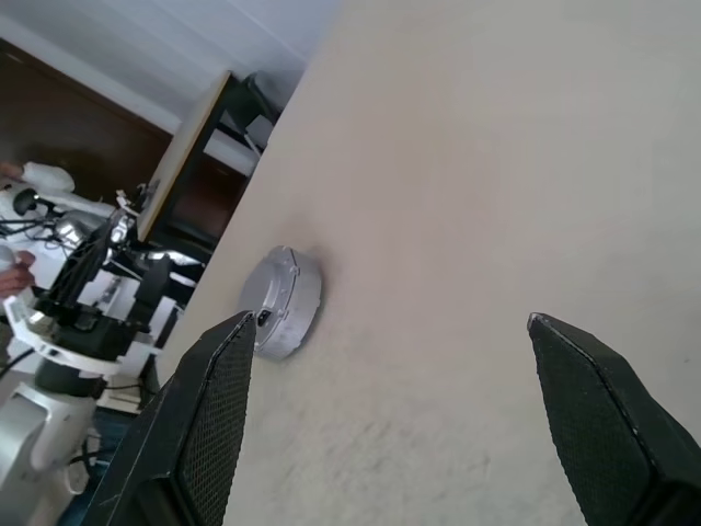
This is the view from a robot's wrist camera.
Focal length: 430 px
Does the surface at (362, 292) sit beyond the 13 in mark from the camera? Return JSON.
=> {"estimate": false}
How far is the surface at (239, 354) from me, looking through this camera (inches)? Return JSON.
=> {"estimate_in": 4}
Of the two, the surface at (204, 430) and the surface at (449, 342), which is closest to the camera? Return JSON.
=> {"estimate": "surface at (204, 430)"}
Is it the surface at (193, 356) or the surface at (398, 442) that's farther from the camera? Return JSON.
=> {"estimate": "surface at (398, 442)"}
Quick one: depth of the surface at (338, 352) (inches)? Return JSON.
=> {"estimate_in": 10}
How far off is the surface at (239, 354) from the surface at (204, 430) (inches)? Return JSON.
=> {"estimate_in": 1}
